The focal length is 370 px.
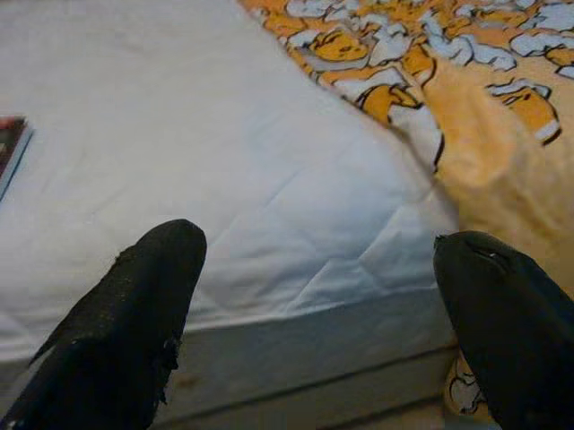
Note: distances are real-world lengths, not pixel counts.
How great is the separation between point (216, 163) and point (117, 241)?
0.485 ft

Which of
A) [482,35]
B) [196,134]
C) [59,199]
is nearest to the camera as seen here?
[59,199]

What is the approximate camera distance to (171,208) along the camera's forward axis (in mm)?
405

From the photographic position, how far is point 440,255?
0.10 meters

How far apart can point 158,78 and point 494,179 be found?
0.55 metres

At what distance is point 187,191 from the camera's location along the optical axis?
0.42 meters

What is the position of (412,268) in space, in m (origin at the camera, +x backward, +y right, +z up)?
(-0.439, 0.145, -0.063)

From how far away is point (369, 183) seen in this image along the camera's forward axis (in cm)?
44.0

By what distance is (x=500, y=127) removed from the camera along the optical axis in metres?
0.42

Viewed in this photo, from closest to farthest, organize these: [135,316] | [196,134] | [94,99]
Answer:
[135,316] < [196,134] < [94,99]

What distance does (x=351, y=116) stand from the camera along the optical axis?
0.52 m

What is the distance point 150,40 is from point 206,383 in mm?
690

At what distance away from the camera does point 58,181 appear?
432mm

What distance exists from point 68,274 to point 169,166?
16.6cm

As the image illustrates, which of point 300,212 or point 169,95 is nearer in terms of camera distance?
point 300,212

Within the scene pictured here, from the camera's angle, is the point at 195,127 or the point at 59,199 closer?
the point at 59,199

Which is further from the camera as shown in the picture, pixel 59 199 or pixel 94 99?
pixel 94 99

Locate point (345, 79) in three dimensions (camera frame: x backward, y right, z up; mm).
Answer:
(-582, 88, 217)

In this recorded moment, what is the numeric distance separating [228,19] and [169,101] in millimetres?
411

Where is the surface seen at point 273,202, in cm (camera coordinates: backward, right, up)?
(-41.6, -2.0, 1.5)

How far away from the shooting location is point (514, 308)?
0.225 ft

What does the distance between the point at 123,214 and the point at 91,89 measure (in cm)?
33.0

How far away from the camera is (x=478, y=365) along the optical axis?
0.08m
